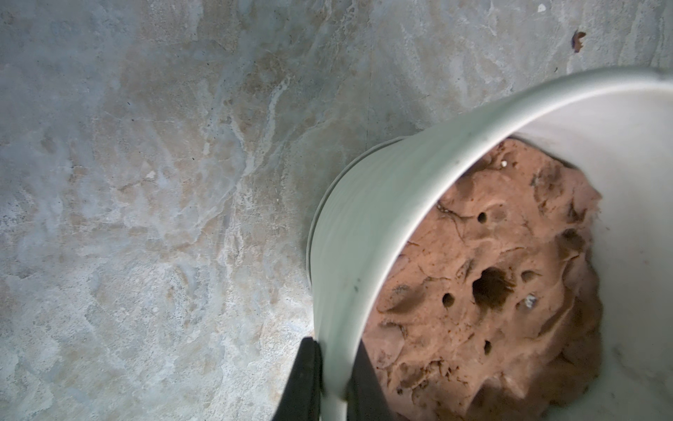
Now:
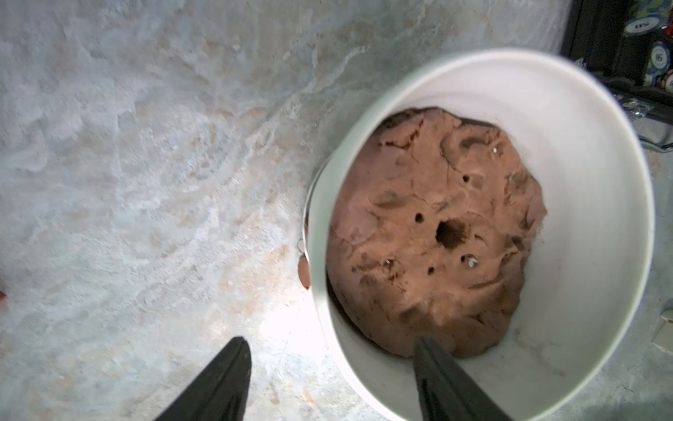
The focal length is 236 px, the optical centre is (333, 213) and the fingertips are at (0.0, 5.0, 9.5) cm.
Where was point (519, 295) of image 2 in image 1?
[598, 298]
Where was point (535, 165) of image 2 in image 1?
[563, 150]
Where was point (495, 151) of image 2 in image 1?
[505, 165]
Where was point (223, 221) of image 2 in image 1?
[241, 345]
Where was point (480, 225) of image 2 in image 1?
[523, 259]
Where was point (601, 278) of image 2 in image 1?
out of view
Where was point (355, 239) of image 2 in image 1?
[385, 361]
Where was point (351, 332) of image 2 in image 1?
out of view
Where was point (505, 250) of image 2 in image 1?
[563, 261]
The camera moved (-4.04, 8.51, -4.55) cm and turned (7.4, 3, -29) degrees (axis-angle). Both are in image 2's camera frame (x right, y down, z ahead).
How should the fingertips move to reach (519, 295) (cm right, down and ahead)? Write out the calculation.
In image 1: (598, 298)
Lens distortion: small
Without the rotation = (598, 298) rotated by (-7.4, -3, 29) degrees = (511, 451)
Disparity in y = 451 − 295 = 156 px
Pixels from centre = 451 − 213 = 238 px
Depth = (focal length × move down − pixels from centre × move ahead) ÷ disparity = (236 × 8.51 − 238 × (-4.55)) ÷ 156 = (2008.36 − (-1082.9)) ÷ 156 = 3091.26 ÷ 156 = 19.8 cm
Right of the camera ≈ 15.7 cm
Down from the camera ≈ 6.5 cm
From the fingertips = (right, down, depth) − fingertips = (15.7, 6.5, 19.8) − (0.0, 5.0, 9.5) = (15.7, 1.5, 10.3) cm
Between the fingers? no
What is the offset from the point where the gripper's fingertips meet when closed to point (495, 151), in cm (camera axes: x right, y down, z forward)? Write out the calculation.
In image 1: (505, 165)
Lens distortion: small
Without the rotation = (505, 165) rotated by (-7.4, -3, 29) degrees = (482, 279)
Disparity in y = 279 − 151 = 128 px
Pixels from centre = 279 − 213 = 66 px
Depth = (focal length × move down − pixels from centre × move ahead) ÷ disparity = (236 × 8.51 − 66 × (-4.55)) ÷ 128 = (2008.36 − (-300.3)) ÷ 128 = 2308.66 ÷ 128 = 18.0 cm
Right of the camera ≈ 12.4 cm
Down from the camera ≈ -4.4 cm
From the fingertips = (right, down, depth) − fingertips = (12.4, -4.4, 18.0) − (0.0, 5.0, 9.5) = (12.4, -9.4, 8.5) cm
Between the fingers? no
